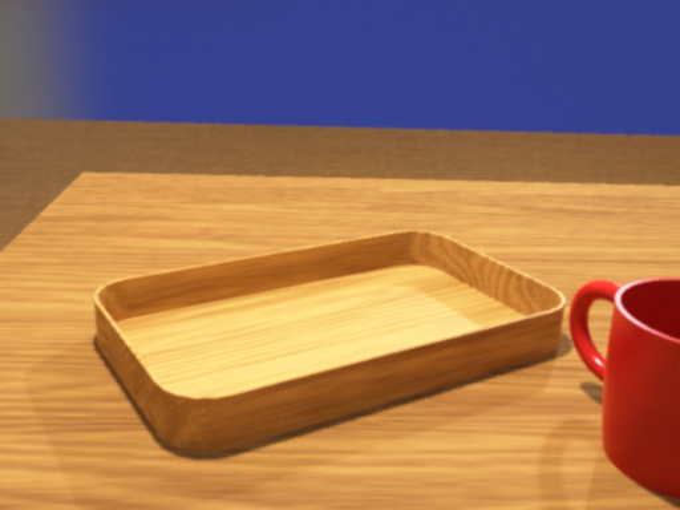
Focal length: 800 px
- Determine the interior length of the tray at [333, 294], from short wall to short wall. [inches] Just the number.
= 9.7
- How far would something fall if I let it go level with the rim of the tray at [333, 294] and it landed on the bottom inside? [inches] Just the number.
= 1.0
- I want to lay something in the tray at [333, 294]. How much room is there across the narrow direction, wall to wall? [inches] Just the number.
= 5.9
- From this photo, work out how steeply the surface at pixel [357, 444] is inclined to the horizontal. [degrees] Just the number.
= 0
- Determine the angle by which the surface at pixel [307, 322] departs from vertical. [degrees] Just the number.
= 90
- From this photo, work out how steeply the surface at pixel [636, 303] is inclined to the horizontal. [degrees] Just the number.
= 90
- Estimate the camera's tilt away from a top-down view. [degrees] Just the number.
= 69
